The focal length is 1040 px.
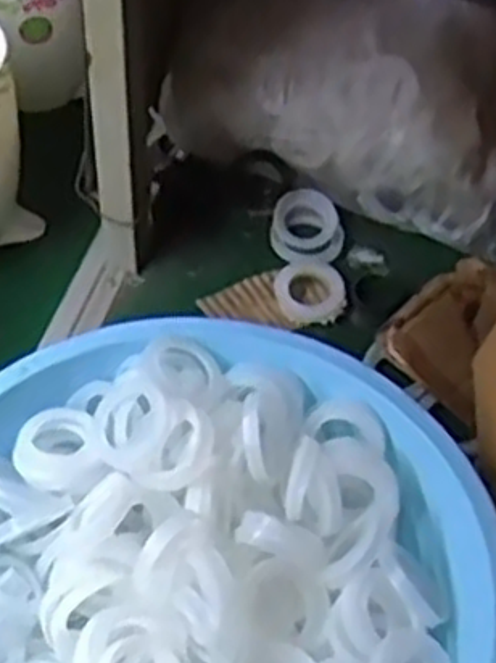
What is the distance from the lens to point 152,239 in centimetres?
92.2

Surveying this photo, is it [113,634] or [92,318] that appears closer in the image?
[113,634]

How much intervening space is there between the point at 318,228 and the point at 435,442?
0.35 m

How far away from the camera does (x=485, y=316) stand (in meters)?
0.93

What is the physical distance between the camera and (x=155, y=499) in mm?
661

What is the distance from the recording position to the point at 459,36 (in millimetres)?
990

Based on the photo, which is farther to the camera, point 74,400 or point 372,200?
point 372,200

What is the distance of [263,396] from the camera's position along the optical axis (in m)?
0.68

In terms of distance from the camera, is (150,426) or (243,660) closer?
(243,660)

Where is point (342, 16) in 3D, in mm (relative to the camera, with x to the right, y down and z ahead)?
(84, -281, 938)

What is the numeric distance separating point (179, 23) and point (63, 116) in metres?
0.17

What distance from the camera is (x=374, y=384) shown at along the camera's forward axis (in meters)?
0.69

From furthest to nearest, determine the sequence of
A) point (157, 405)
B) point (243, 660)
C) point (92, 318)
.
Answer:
point (92, 318), point (157, 405), point (243, 660)

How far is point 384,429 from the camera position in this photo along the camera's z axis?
68.4 cm

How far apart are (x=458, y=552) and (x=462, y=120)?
17.29 inches

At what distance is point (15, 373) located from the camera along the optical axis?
0.69 meters

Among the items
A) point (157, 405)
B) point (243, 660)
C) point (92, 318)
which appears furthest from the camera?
point (92, 318)

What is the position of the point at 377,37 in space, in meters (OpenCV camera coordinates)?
(0.115, -0.259, 0.924)

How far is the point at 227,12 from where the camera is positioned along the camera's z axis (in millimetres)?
1018

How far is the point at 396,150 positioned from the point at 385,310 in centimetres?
14.6

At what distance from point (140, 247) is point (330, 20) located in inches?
10.42

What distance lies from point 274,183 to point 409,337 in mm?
226

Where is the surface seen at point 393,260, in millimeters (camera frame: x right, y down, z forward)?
(138, -67, 988)
